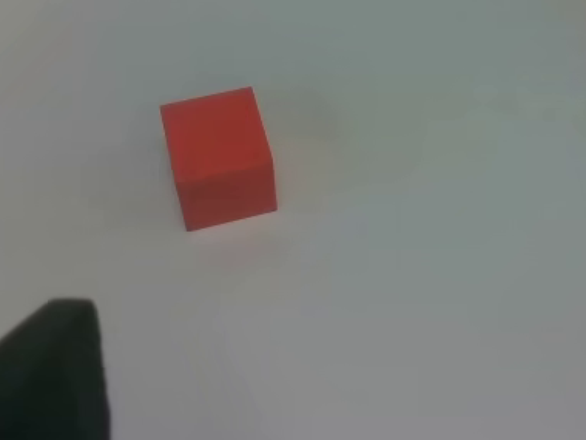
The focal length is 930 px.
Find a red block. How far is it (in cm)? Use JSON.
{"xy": [216, 135], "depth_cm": 38.6}
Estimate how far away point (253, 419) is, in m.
0.357
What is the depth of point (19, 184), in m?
0.416
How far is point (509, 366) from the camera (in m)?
0.372
